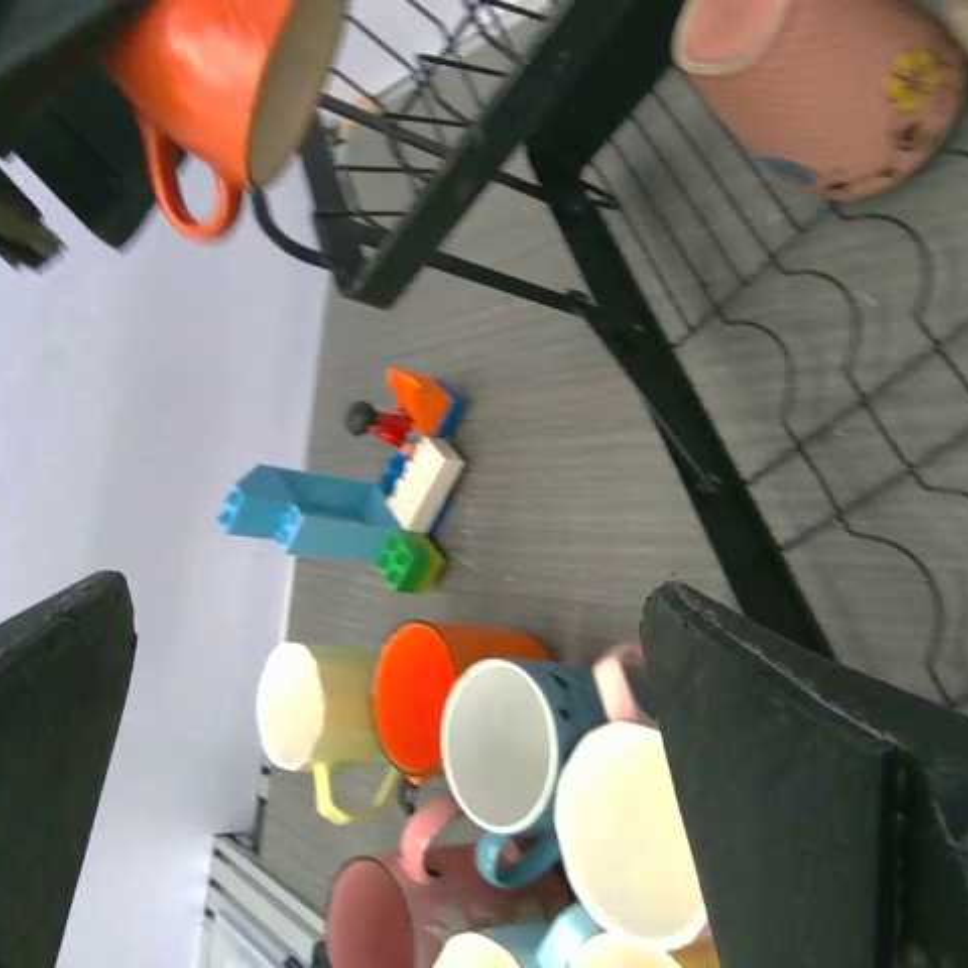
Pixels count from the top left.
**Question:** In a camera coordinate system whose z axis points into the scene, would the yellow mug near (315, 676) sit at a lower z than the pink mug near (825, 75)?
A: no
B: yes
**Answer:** A

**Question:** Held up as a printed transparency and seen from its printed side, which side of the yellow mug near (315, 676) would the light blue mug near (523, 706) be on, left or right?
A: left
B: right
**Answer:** B

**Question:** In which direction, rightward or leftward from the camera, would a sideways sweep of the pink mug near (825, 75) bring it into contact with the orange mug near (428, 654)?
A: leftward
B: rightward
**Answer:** A

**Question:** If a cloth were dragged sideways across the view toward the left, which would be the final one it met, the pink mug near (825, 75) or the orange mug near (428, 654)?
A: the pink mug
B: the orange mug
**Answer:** B

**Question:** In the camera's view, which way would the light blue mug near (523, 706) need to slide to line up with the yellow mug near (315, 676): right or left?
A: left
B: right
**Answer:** A

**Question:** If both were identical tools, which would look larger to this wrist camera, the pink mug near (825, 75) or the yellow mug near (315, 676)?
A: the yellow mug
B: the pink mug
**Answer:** B

